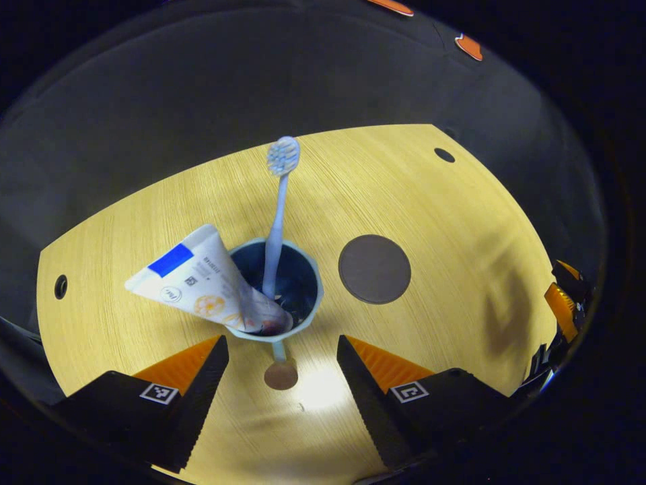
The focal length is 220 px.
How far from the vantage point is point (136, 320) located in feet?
0.643

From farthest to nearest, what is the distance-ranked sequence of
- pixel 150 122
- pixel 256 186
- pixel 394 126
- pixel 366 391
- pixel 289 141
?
pixel 394 126 > pixel 256 186 > pixel 150 122 > pixel 289 141 > pixel 366 391

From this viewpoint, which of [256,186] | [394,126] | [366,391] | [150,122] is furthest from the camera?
[394,126]

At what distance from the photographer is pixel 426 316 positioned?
0.864ft

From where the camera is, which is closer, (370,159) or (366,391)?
(366,391)

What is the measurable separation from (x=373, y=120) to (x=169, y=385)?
57.1 cm

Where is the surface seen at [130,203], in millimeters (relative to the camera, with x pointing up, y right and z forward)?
(87, -351, 276)

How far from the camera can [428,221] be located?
1.135 feet

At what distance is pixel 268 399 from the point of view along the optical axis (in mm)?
185

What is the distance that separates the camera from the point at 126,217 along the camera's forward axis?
26.3 centimetres

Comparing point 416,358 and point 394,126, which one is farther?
point 394,126

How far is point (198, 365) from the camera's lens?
0.288 feet

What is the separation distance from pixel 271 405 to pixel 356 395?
168mm

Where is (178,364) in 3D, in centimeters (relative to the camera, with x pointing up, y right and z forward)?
(-8.0, -7.6, 8.2)

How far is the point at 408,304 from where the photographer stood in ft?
0.879

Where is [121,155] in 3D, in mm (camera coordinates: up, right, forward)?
(158, -296, 193)

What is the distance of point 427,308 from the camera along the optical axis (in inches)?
10.59

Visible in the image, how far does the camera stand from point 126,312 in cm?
19.6

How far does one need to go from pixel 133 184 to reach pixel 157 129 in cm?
13.9

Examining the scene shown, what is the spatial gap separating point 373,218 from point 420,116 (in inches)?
16.55

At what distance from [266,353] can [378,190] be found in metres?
0.329

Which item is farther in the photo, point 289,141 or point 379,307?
point 379,307

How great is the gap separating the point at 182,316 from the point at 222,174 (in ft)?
0.901
